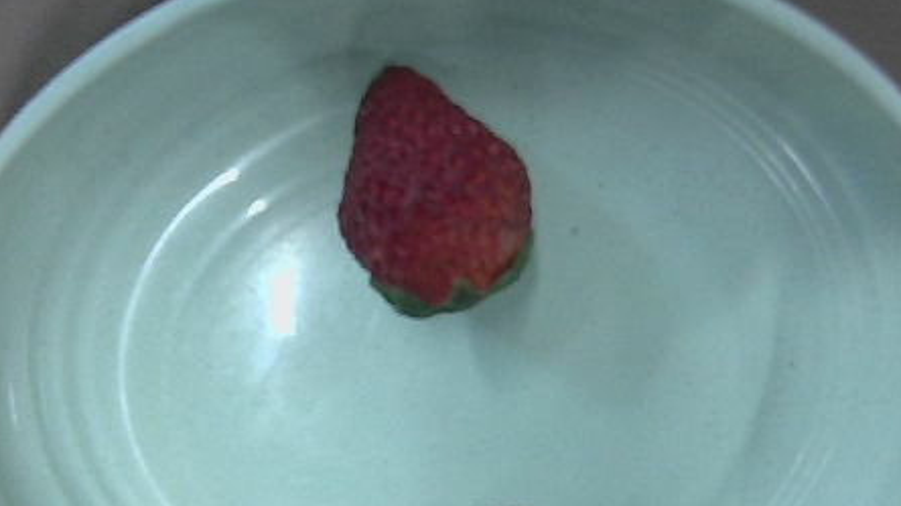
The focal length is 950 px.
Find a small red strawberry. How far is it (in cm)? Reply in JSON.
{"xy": [435, 214], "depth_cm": 14.1}
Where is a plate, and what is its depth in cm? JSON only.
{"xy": [733, 374], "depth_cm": 18.9}
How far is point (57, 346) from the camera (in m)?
0.171
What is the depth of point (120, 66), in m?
0.132
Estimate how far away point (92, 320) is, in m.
0.171
